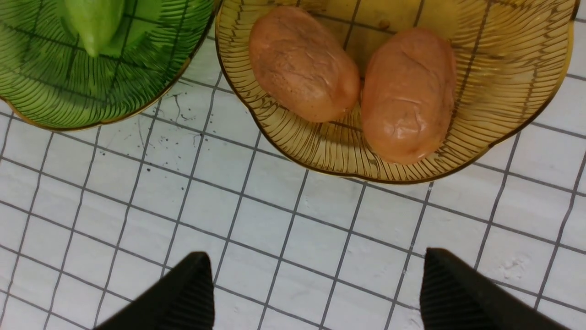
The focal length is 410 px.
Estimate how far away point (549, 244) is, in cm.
30.7
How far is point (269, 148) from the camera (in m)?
0.349
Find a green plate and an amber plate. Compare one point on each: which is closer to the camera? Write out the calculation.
Green plate: pixel (70, 90), depth ~ 38.2 cm
Amber plate: pixel (509, 35), depth ~ 31.1 cm
Comparison: 31.1 < 38.2
Closer to the camera: amber plate
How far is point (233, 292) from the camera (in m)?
0.353
